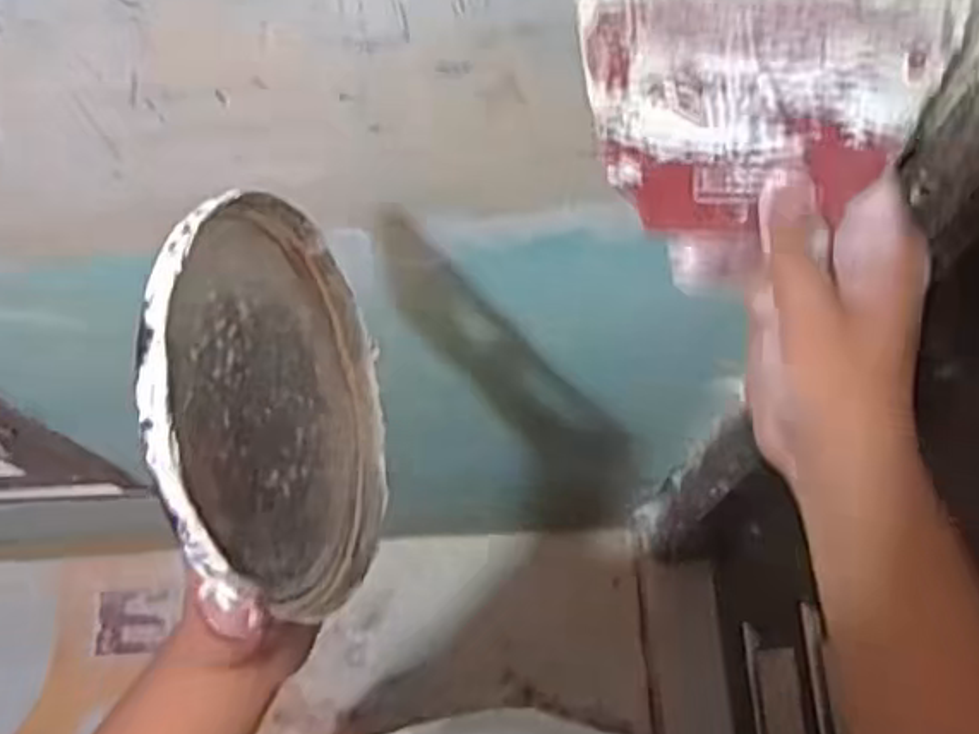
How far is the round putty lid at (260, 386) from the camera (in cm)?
36.9
